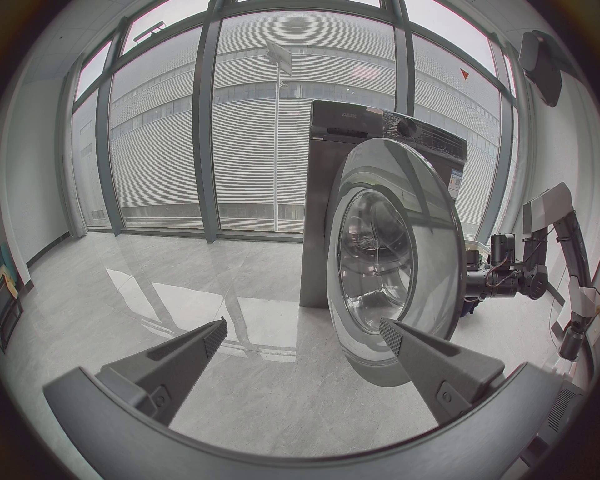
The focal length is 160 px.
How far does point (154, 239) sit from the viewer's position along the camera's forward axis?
1.296 m

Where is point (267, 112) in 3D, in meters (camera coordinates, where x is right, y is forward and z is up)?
(-0.233, 0.977, 0.913)

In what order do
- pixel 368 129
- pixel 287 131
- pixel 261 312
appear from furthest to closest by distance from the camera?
pixel 287 131, pixel 261 312, pixel 368 129

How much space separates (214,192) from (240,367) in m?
1.265

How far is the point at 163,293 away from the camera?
29.45 inches

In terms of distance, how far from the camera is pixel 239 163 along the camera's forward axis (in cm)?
115.4

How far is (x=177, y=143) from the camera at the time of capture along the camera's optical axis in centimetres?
103.6

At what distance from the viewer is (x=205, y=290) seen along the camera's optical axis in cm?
82.5

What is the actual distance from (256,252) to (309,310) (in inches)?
25.66

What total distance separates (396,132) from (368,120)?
9.3 centimetres

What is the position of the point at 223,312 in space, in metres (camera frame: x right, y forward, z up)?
(-0.368, 0.707, -0.354)

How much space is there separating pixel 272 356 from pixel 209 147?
1421 mm

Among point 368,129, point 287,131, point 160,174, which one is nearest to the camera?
point 368,129

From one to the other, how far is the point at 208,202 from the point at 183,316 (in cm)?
89.1

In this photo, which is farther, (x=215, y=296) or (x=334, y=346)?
(x=215, y=296)

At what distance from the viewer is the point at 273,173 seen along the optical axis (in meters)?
1.186

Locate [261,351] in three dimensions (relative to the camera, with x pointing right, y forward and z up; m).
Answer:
(-0.150, 0.554, -0.442)

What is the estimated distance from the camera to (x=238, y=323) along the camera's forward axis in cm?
66.1

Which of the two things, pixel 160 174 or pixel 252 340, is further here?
pixel 160 174

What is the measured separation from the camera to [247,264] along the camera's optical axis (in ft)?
3.527

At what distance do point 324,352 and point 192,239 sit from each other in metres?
1.409

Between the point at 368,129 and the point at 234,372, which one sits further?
the point at 234,372

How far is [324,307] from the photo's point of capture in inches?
29.58
